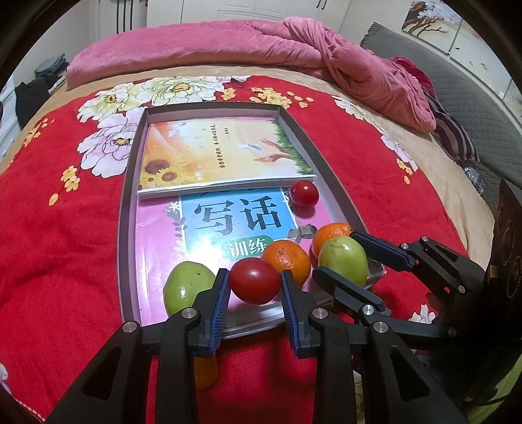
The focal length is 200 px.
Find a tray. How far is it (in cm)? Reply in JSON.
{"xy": [140, 289], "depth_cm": 14.3}
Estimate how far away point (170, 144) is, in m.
0.23
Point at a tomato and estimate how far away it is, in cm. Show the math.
Position in the image: (254, 280)
Opposite edges: (236, 262), (272, 299)
Apparent span = √((272 − 236)² + (299 − 262)²) = 52 px
True span ≈ 3.0 cm
Depth = focal length × true span ÷ apparent span = 200 × 3.0 ÷ 52 = 11.5 cm
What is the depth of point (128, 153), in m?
0.21
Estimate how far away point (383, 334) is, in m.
0.06
